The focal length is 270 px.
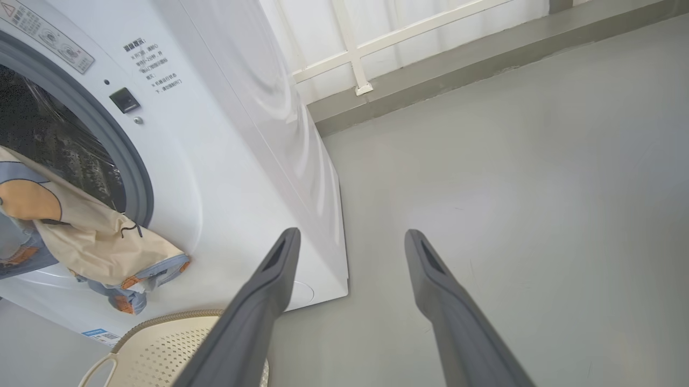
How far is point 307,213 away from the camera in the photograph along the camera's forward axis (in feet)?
1.338

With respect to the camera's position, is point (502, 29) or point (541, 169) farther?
point (502, 29)

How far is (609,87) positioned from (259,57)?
2.932ft

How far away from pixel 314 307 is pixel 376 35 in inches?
37.76

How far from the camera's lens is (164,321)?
0.468 metres

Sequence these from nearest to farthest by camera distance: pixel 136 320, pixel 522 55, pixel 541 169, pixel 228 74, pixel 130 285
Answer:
pixel 228 74
pixel 130 285
pixel 136 320
pixel 541 169
pixel 522 55

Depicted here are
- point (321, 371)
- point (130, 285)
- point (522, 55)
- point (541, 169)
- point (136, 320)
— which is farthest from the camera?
point (522, 55)

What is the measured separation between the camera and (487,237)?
1.643ft

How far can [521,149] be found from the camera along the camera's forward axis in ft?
2.088

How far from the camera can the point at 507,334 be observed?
37.8cm

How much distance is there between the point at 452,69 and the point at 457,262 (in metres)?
0.767

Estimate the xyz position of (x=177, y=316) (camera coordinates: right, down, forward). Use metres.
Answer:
(-0.294, 0.222, 0.464)

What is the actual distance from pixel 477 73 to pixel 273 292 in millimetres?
1124

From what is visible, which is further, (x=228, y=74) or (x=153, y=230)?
(x=153, y=230)

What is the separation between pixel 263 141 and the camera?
328 millimetres

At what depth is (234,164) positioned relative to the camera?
11.75 inches

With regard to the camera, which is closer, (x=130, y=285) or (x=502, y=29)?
(x=130, y=285)

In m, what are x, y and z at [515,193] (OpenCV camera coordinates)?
(0.360, 0.003, 0.550)

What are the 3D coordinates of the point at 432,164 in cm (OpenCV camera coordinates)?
(24.1, -7.5, 71.7)

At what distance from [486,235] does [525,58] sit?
80.8 cm

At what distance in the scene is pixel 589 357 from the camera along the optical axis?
0.324m

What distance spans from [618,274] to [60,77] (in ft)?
2.416

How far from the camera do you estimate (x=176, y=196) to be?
0.341 m
